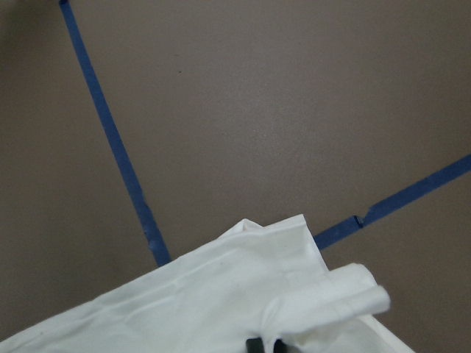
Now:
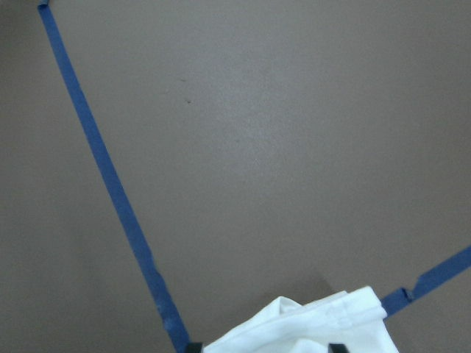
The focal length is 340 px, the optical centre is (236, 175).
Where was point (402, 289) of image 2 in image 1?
[354, 216]
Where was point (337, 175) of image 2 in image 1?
[304, 127]
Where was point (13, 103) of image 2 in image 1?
[35, 77]
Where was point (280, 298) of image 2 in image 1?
[244, 220]
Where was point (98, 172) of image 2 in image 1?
[101, 128]
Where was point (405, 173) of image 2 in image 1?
[364, 125]
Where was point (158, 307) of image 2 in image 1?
[145, 231]
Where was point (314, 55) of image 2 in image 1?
[290, 31]
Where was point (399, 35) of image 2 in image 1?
[368, 13]
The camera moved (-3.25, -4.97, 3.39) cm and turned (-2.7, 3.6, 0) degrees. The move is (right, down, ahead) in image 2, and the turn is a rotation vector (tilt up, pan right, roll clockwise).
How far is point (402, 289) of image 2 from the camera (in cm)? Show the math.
Same point in image 1: (354, 216)
Lens distortion: small
Corrected for the turn = (354, 216) rotated by (2.7, -3.6, 0) degrees = (330, 199)
Parallax in y = 199 − 289 = -90 px
Pixels from centre = 199 − 175 = 24 px
Depth = (focal length × move down − pixels from centre × move ahead) / parallax = (340 × (-4.97) − 24 × 3.39) / (-90) = (-1689.8 − 81.36) / (-90) = -1771.16 / (-90) = 19.7 cm
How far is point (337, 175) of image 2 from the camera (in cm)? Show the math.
Same point in image 1: (304, 127)
Lens distortion: small
Corrected for the turn = (304, 127) rotated by (2.7, -3.6, 0) degrees = (282, 111)
Parallax in y = 111 − 175 = -64 px
Pixels from centre = 111 − 175 = -64 px
Depth = (focal length × move down − pixels from centre × move ahead) / parallax = (340 × (-4.97) − (-64) × 3.39) / (-64) = (-1689.8 − (-216.96)) / (-64) = -1472.84 / (-64) = 23.0 cm
